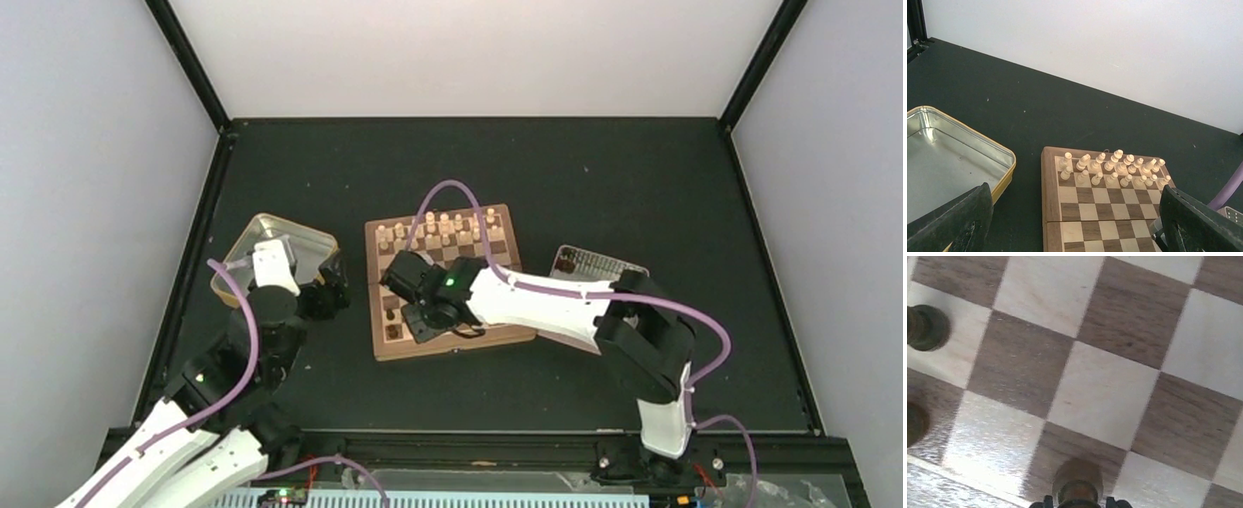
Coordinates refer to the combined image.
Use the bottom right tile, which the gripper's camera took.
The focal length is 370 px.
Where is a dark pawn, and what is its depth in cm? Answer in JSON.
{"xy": [913, 326], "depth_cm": 10.6}
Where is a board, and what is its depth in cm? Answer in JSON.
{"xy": [1082, 344], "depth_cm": 12.6}
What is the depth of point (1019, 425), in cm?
13.0
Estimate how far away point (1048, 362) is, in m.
0.127
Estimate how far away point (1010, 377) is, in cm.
12.8
